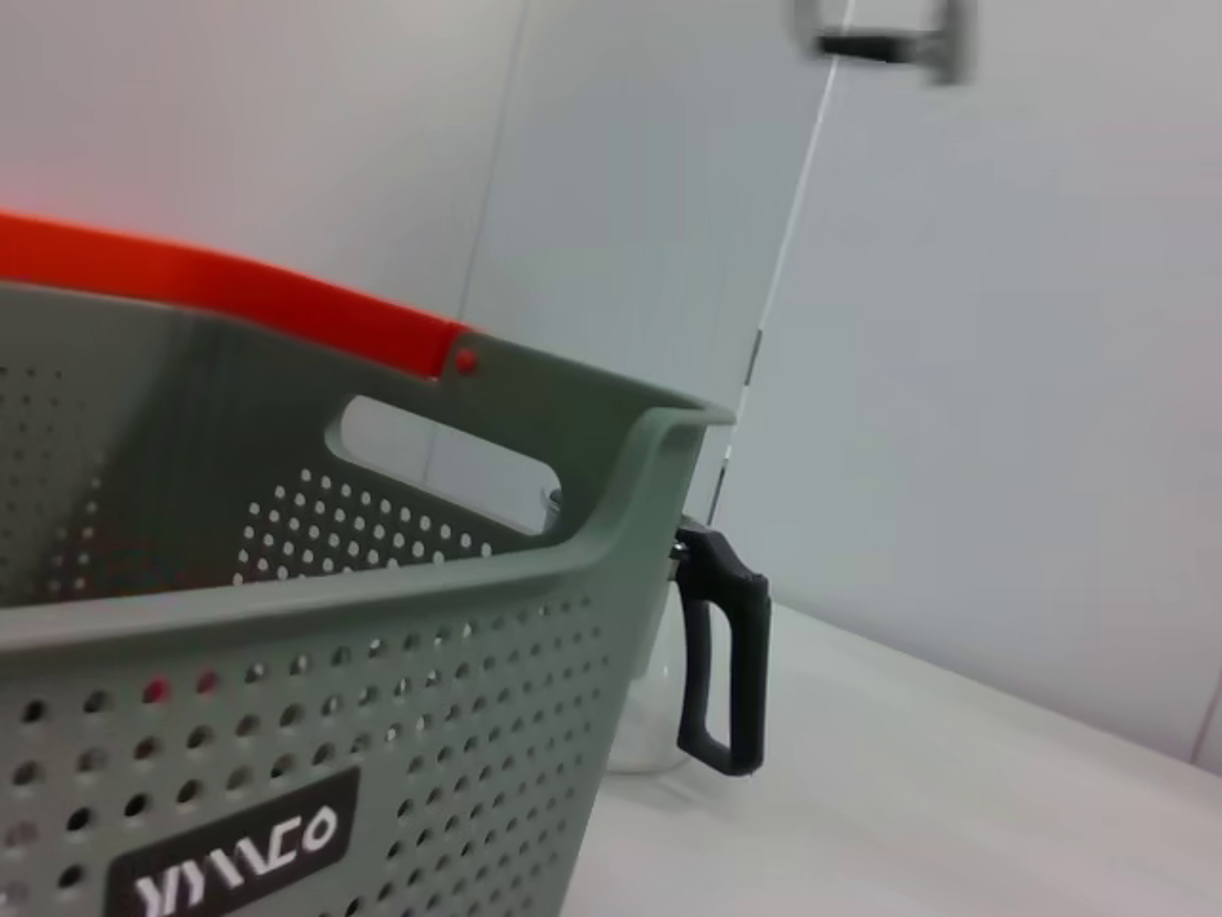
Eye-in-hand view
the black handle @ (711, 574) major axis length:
11 cm
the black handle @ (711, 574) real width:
4 cm
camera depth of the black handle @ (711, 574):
53 cm
